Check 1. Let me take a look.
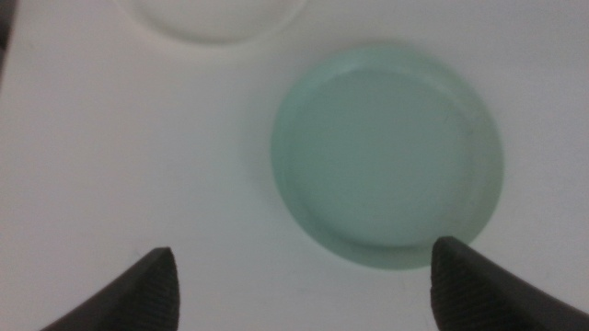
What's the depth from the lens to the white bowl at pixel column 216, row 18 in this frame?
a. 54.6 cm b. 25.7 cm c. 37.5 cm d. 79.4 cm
c
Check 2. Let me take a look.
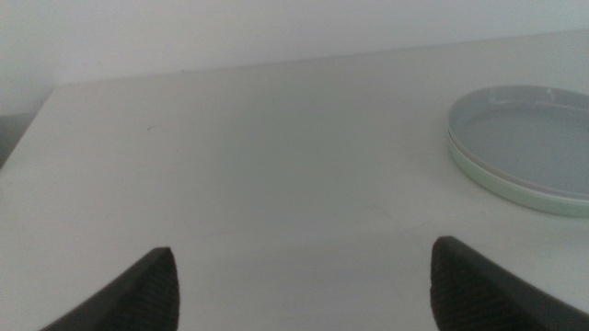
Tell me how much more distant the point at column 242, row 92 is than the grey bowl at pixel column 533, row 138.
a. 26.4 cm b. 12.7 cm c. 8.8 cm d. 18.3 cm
b
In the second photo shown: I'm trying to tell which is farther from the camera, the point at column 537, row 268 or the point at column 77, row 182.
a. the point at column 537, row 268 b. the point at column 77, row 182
b
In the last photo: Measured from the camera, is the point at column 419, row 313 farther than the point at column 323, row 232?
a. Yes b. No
b
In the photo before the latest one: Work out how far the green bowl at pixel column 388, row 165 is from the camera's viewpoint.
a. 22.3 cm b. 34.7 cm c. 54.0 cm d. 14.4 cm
b
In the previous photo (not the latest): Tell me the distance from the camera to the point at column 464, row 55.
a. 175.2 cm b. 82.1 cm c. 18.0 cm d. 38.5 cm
d
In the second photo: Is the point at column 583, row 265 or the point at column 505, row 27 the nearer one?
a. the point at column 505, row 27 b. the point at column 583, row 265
b
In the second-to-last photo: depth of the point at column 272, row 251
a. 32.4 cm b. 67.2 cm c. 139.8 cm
a
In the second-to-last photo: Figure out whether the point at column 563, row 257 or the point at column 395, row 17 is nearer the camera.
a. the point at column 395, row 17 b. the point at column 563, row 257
b
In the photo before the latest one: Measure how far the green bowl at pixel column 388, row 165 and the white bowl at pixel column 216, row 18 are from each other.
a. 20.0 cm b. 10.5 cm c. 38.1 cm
a
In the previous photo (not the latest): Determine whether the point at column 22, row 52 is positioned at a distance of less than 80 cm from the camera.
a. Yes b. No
a
